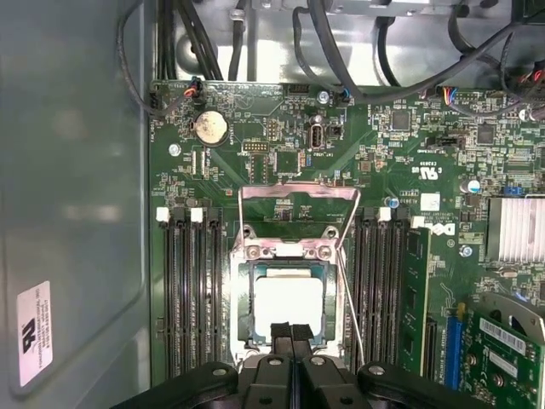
In the actual world, the socket at (243, 294) is how far from the motherboard at (255, 128)?
A. 11.0 centimeters
B. 21.7 centimeters
C. 42.9 centimeters
D. 5.6 centimeters
A.
how far away is the cpu at (289, 300) from the camera in this shot
A. 32.6 centimeters
B. 21.9 centimeters
C. 14.8 centimeters
D. 48.5 centimeters
B.
Please report the distance between the lens and the socket at (243, 294).
A. 43.2 centimeters
B. 83.0 centimeters
C. 22.4 centimeters
D. 159.7 centimeters
C.
Under 9 centimeters from the camera, the motherboard at (255, 128)?
A. Yes
B. No
B.
Tell me how far into the scene the spot at (418, 127) sits, measured from the camera.
A. 22.4 centimeters
B. 48.6 centimeters
A.
I want to know how far the spot at (305, 169) is from the camera.
A. 22.3 centimeters
B. 6.7 centimeters
C. 10.0 centimeters
D. 14.9 centimeters
A.
Estimate the distance that separates the spot at (160, 263) and the cpu at (289, 300).
A. 15.7 centimeters
B. 28.0 centimeters
C. 5.0 centimeters
D. 8.8 centimeters
D.
Find the depth of the spot at (175, 248).
A. 22.1 centimeters
B. 13.4 centimeters
C. 8.2 centimeters
A.
